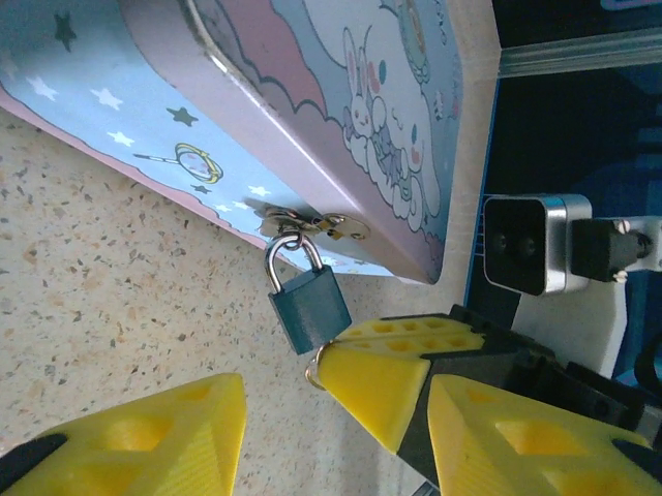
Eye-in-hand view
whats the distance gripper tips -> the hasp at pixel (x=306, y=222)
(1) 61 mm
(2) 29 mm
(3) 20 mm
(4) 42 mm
1
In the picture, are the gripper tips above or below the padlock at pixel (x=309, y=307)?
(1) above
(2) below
2
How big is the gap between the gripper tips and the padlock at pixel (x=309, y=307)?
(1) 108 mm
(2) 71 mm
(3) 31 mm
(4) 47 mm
4
